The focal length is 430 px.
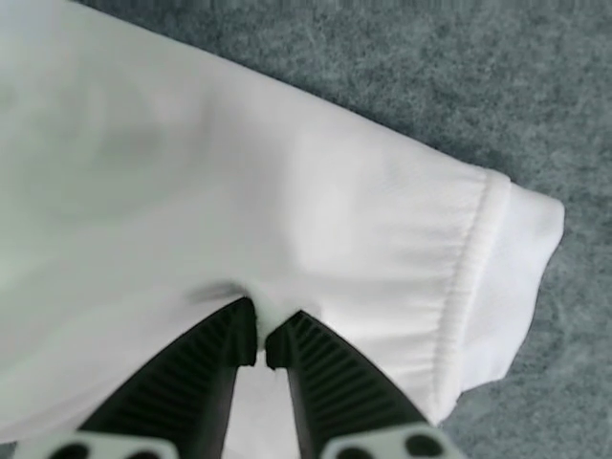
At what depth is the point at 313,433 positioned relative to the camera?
81 mm

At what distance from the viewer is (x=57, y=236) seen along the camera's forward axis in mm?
138

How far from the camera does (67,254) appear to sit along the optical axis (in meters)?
0.137

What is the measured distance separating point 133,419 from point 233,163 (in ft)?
0.263

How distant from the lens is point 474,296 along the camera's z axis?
0.137 m

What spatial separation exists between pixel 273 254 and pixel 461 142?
82 millimetres

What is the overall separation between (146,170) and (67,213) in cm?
2.8

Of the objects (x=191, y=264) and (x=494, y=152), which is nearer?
(x=191, y=264)

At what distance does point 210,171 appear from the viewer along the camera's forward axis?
0.138 m

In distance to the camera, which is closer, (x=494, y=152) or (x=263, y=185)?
(x=263, y=185)

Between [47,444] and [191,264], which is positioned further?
[191,264]

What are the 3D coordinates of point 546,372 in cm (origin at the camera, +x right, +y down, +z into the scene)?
(9.0, 5.4, 16.1)

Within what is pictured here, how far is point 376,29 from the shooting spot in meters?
0.160

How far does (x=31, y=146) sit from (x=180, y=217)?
5.2cm

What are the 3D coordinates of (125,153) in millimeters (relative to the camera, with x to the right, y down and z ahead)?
(-56, -23, 139)

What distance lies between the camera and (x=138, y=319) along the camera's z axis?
0.447ft

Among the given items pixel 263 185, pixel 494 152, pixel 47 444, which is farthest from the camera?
pixel 494 152

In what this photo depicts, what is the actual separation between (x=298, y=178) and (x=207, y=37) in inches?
2.87

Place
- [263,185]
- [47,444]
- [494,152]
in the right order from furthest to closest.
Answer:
[494,152], [263,185], [47,444]

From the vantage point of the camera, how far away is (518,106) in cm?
15.7

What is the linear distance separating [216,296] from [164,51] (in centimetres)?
8.1

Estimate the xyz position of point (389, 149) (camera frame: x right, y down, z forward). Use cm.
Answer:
(2.8, -2.4, 13.8)

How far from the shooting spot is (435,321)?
139mm
